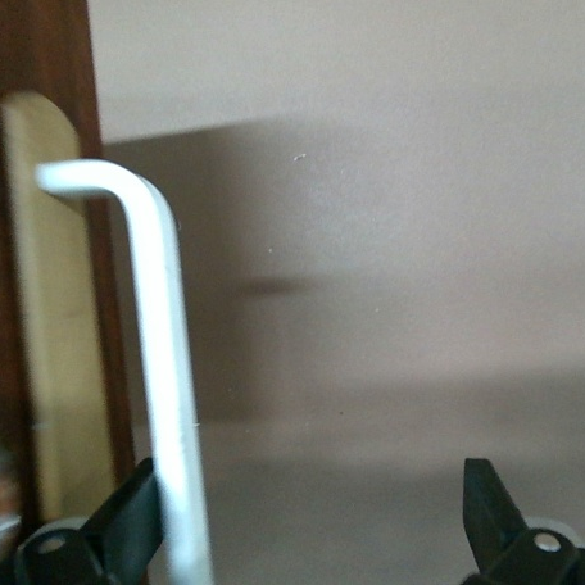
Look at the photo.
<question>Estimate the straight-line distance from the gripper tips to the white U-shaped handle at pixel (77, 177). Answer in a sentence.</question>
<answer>From the end effector fingertips to the white U-shaped handle at pixel (77, 177) it is 11.6 centimeters.</answer>
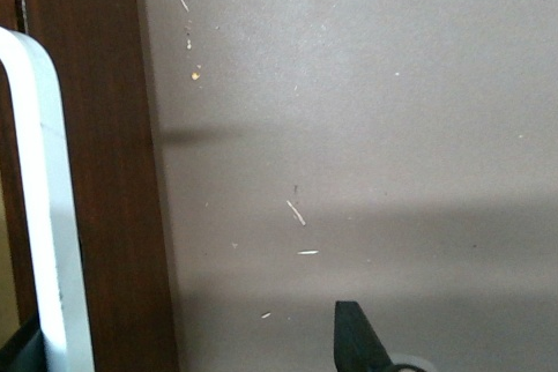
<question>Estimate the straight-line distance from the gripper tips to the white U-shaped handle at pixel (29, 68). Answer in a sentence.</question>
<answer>From the end effector fingertips to the white U-shaped handle at pixel (29, 68) it is 10.3 centimeters.</answer>
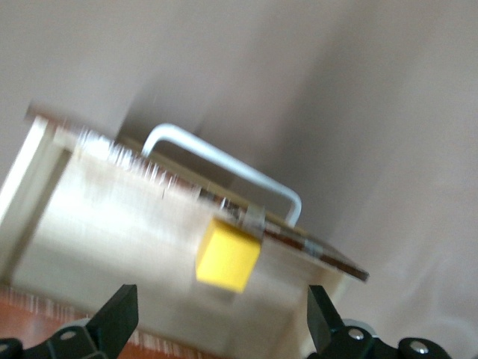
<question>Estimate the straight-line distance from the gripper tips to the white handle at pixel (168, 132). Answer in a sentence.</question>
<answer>From the end effector fingertips to the white handle at pixel (168, 132) it is 17.9 centimeters.</answer>
